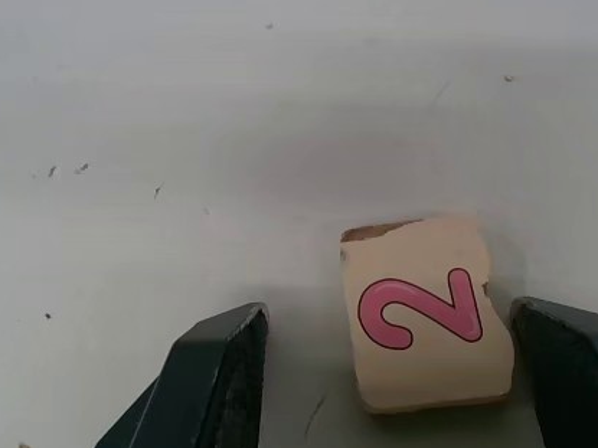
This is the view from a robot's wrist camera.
In this image, the depth of pixel (542, 101) is roughly 0.125 meters.
In this image, the depth of pixel (23, 359) is roughly 0.108 meters.
Depth-wise, pixel (425, 82) exceeds pixel (118, 339) by 0.023 meters.
The distance from the camera to pixel (20, 355) is 0.108 meters.
From the viewpoint of this photo, pixel (435, 258) is 0.105 meters away.
In camera coordinates, pixel (336, 307) has a depth of 0.105 meters.
Straight-line distance, pixel (20, 355) to pixel (336, 307): 0.060 meters.
In the real scene, pixel (118, 339) and pixel (542, 101) are separated by 0.102 meters, point to point.
